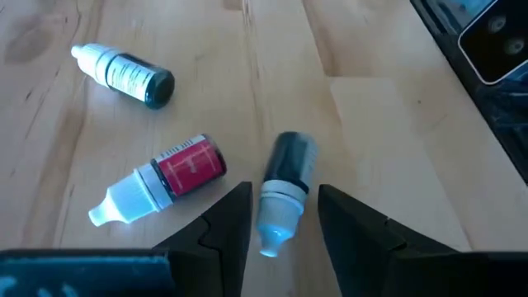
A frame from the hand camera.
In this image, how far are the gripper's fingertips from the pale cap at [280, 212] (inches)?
0.5in.
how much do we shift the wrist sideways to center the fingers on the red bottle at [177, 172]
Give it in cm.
Left by 4.2cm.
